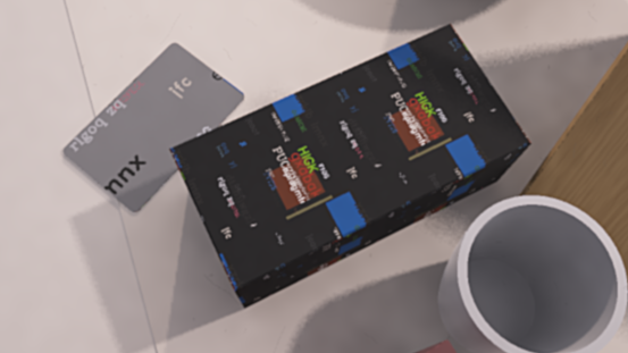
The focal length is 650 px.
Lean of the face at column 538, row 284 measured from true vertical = 8°
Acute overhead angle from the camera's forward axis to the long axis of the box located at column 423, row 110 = 59°
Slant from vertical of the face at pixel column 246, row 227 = 90°
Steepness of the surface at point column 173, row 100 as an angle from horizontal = 0°
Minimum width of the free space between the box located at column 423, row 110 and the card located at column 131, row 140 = 1.1cm
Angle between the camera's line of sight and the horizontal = 71°
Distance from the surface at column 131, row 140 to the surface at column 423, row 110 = 15.4cm
